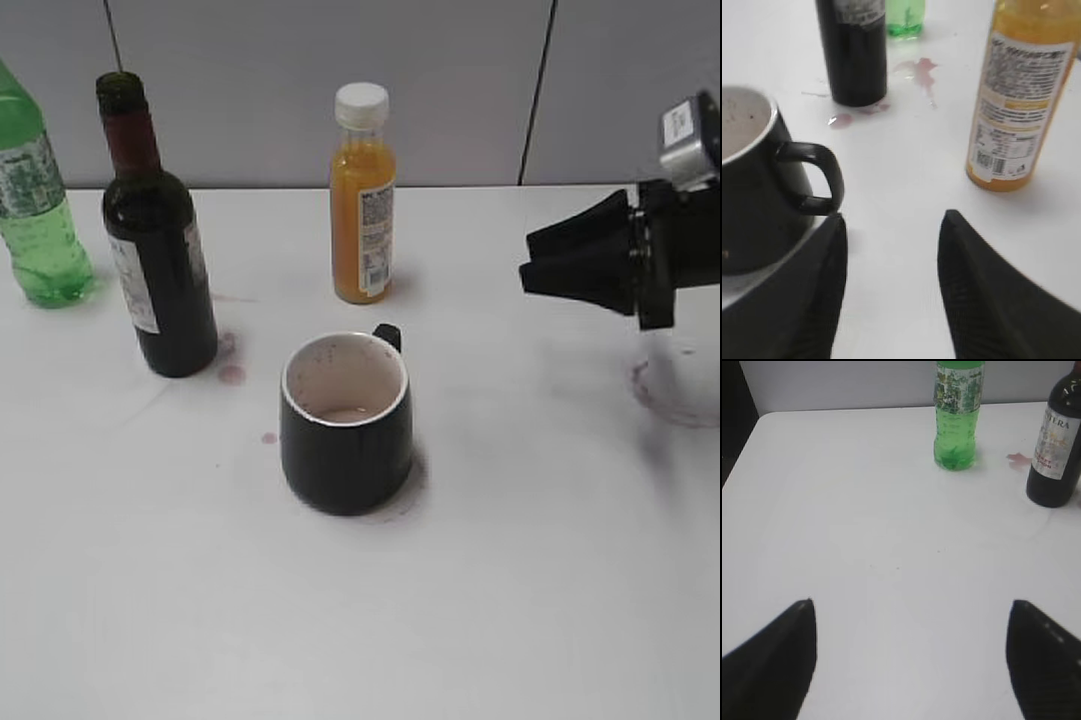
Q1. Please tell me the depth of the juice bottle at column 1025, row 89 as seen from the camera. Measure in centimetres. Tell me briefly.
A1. 20.8 centimetres, roughly.

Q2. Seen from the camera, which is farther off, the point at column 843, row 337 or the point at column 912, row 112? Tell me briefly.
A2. Farther: the point at column 912, row 112

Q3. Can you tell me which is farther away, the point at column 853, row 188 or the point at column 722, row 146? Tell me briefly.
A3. The point at column 853, row 188.

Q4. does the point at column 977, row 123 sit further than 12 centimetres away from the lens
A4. Yes.

